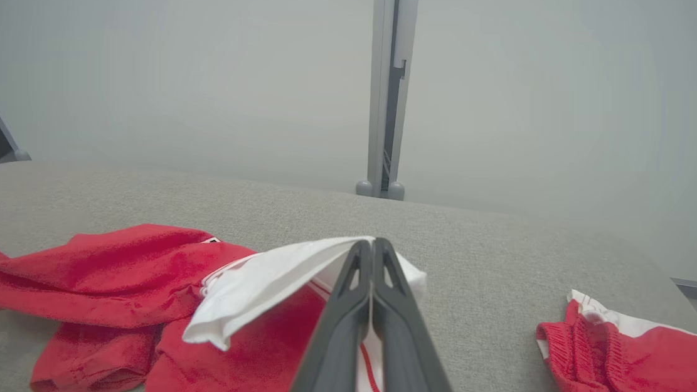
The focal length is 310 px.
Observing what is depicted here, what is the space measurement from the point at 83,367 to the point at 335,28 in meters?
0.597

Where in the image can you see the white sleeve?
[261,284]

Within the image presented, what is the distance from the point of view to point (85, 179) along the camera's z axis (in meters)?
0.475

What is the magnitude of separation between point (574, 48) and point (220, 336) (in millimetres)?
676

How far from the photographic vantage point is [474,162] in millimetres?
669

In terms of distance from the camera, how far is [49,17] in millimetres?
672

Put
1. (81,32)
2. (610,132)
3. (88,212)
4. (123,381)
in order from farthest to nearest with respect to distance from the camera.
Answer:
(81,32) → (610,132) → (88,212) → (123,381)

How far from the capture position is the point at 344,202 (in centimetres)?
42.9

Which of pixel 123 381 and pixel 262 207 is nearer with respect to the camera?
pixel 123 381

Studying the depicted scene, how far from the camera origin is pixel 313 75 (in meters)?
0.643

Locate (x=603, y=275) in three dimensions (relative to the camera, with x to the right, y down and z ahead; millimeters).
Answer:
(281, 87, 314)

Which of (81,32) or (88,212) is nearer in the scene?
(88,212)

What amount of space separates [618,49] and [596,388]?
1.950 feet

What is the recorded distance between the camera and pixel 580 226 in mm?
409

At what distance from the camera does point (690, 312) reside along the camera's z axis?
0.280 metres

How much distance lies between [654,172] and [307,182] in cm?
75.6

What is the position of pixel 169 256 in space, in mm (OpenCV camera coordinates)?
(-141, 48, 247)

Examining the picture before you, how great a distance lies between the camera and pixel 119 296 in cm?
22.7
